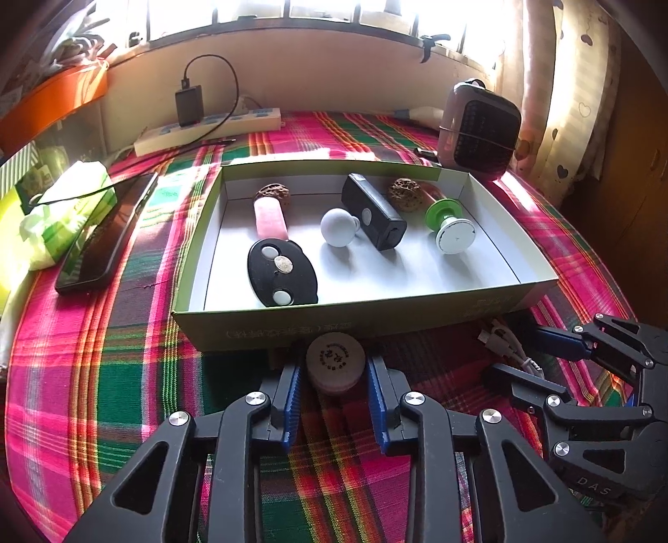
Measure how far the point at [201, 442] and the point at [523, 365] are from each other. [centimeters] Digits only.
=> 17
Which is the more faraway one, the point at [363, 349] or the point at [428, 268]?
=> point at [428, 268]
Quick one: the point at [201, 442] or the point at [358, 196], which is farther out from the camera?
=> point at [358, 196]
What's the additional depth of the point at [324, 357] compared with the point at [406, 420]? [centimeters] Digits only.
=> 4
How far into the scene is the point at [523, 365], counting from the camera? [centimeters] Digits only.
=> 12
Estimate the real-world distance between the point at [324, 357] and the point at [406, 420]. [centimeters] Digits only.
=> 5
